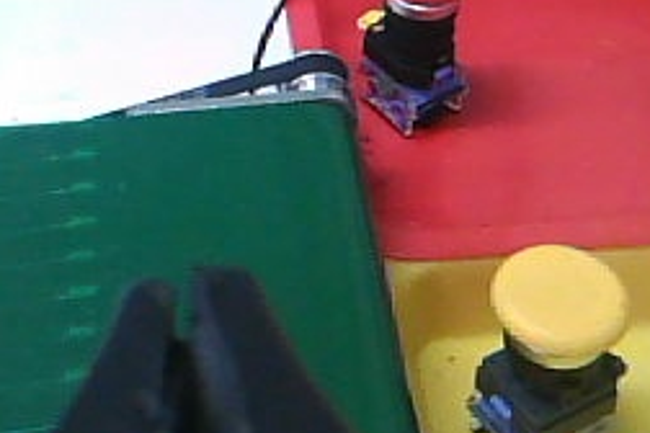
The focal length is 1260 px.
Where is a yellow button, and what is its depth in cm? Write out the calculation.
Position in the image: (558, 297)
Edges: (513, 256), (606, 349)
Apparent size = √((606 − 513)² + (349 − 256)²) = 132 px
Real size ≈ 3.6 cm
Depth = focal length × real size ÷ apparent size = 1260 × 3.6 ÷ 132 = 34.4 cm
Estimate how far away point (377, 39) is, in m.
0.504
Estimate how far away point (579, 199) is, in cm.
48.2
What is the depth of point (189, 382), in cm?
9.5
